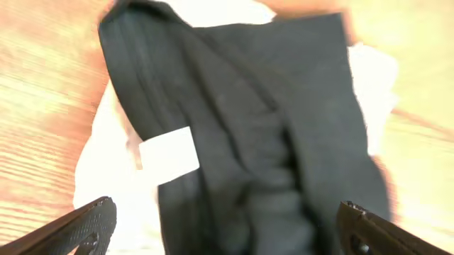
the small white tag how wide The small white tag: about 0.032 metres.
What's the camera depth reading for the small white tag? Roughly 0.139 metres from the viewpoint.
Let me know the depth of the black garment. 0.153 metres or so.
